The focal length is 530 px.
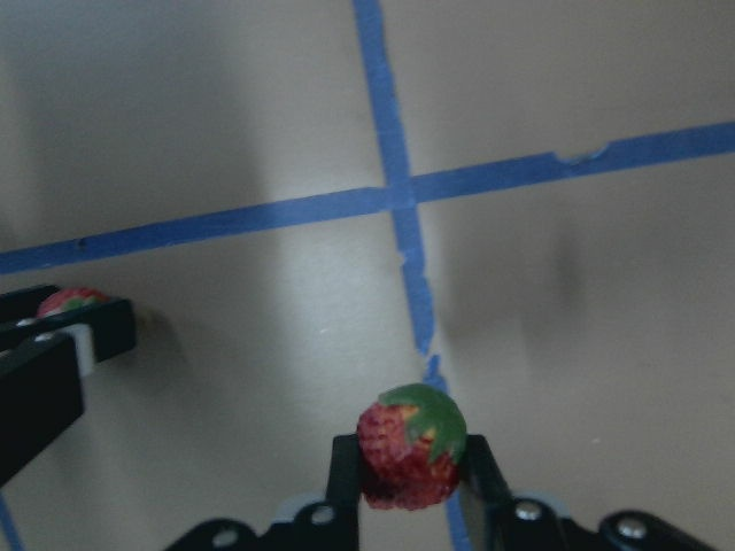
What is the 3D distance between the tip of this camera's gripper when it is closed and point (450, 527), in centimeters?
8.3

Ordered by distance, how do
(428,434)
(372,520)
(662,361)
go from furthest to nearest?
(372,520)
(662,361)
(428,434)

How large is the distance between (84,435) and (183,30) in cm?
18.7

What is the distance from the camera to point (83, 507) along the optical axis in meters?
0.264

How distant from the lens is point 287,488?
236mm

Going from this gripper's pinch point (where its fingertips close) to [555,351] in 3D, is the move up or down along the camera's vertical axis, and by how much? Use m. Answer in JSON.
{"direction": "up", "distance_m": 0.030}

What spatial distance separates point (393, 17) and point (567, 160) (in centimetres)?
7.5

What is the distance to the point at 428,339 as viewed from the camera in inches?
8.05

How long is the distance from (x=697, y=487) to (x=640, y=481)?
0.020 m

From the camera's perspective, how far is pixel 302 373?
0.219 meters

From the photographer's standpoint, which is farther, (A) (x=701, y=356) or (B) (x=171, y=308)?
(B) (x=171, y=308)

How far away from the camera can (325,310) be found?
0.689 feet

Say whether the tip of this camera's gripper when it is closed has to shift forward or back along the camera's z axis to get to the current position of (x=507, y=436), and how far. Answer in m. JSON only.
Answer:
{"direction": "forward", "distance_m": 0.048}

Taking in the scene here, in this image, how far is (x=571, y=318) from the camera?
19.2 centimetres

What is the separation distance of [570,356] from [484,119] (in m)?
0.091

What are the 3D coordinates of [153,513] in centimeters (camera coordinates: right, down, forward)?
(-10.4, 11.4, 25.5)

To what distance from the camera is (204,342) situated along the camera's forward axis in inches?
8.84

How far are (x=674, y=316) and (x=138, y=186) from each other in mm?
206

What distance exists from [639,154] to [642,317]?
0.056m

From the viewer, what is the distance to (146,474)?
25.0 centimetres

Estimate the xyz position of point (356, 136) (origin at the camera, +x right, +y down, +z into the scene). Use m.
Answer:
(-0.004, -0.050, 0.190)

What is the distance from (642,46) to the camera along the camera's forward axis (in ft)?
0.545

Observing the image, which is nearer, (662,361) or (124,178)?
(662,361)

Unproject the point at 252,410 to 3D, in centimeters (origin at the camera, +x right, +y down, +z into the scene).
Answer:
(-5.0, 5.7, 22.9)

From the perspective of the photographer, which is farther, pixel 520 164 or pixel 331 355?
pixel 331 355

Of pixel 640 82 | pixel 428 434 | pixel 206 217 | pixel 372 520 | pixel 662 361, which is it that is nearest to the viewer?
pixel 428 434

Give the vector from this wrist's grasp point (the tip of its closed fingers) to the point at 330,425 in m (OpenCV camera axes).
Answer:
(-0.028, 0.004, 0.063)
